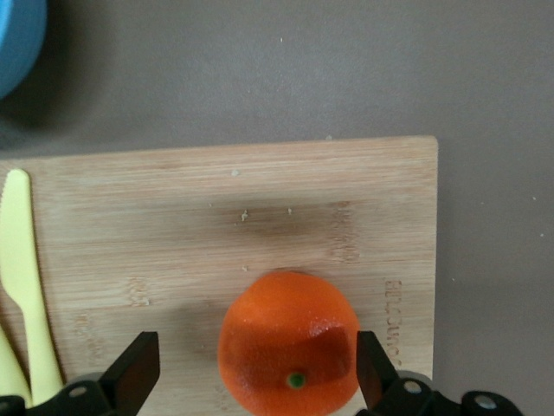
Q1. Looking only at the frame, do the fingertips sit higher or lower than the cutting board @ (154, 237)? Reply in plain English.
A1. The fingertips are lower in the frame.

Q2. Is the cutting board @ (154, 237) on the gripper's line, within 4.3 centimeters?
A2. no

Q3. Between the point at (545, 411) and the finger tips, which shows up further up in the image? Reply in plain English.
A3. In the image, the finger tips appear further up.

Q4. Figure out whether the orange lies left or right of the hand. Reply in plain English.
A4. Right!

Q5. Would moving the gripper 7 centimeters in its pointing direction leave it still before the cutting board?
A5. no

